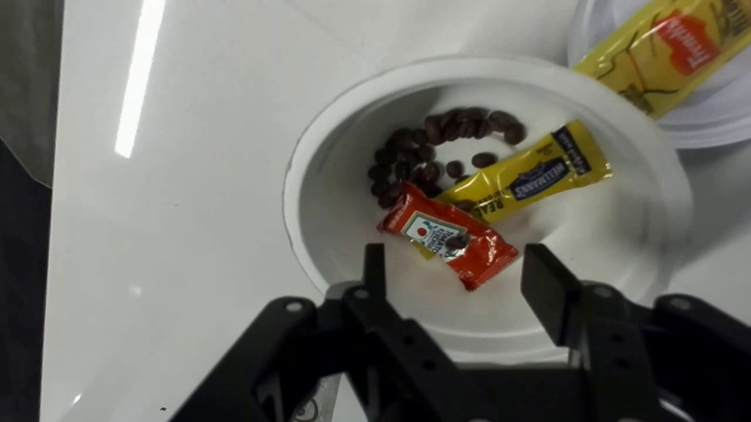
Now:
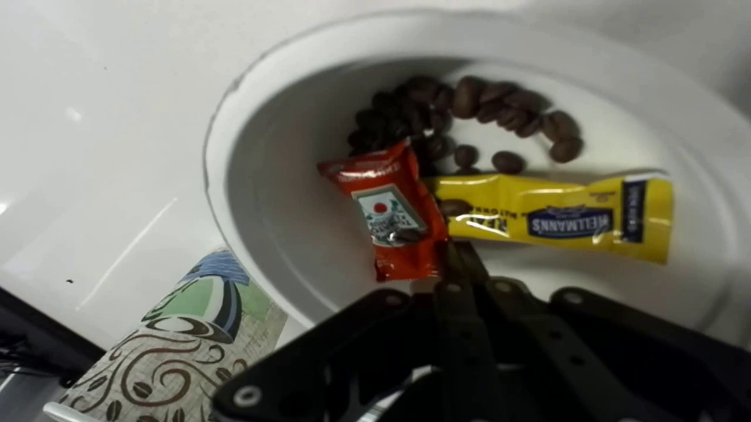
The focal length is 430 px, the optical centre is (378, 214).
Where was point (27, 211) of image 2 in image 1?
[129, 344]
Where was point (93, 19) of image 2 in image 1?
[168, 169]
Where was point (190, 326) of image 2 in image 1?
hidden
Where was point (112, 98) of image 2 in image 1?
[185, 221]
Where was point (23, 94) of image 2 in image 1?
[125, 239]
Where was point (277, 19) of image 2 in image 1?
[280, 131]
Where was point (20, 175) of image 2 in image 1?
[124, 311]
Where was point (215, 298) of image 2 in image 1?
hidden
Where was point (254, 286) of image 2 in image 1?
hidden
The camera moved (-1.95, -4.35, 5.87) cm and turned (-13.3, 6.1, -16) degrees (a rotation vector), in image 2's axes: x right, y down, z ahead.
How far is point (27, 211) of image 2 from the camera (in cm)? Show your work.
In image 1: (129, 344)
Lens distortion: small
Without the rotation = (129, 344) rotated by (13.3, -6.1, 16) degrees = (57, 165)
Shift in y = 165 - 211 = -46 px
Pixels from centre = 165 - 214 = -49 px
Depth = (focal length * move down - pixels from centre * move ahead) / shift = (430 * (-4.35) - (-49) * 5.87) / (-46) = (-1870.5 - (-287.63)) / (-46) = -1582.87 / (-46) = 34.4 cm
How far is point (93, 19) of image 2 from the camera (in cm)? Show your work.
In image 1: (168, 169)
Lens distortion: small
Without the rotation = (168, 169) rotated by (13.3, -6.1, 16) degrees = (129, -14)
Shift in x = 129 - 93 = 36 px
Pixels from centre = 129 - 378 = -249 px
Depth = (focal length * move right - pixels from centre * move ahead) / shift = (430 * (-1.95) - (-249) * 5.87) / 36 = (-838.5 - (-1461.63)) / 36 = 623.13 / 36 = 17.3 cm
